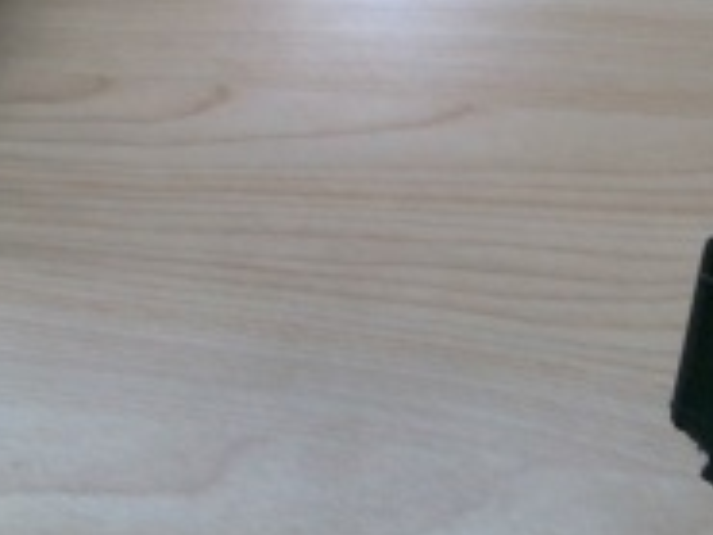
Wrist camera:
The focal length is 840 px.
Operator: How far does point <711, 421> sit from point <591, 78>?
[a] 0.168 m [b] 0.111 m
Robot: a
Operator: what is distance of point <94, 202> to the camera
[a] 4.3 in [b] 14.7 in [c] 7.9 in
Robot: c
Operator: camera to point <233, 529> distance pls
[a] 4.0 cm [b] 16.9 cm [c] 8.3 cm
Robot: b
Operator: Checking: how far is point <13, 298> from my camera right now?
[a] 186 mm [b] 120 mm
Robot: a
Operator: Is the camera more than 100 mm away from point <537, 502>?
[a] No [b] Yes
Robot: b
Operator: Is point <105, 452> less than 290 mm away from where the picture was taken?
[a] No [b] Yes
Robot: b
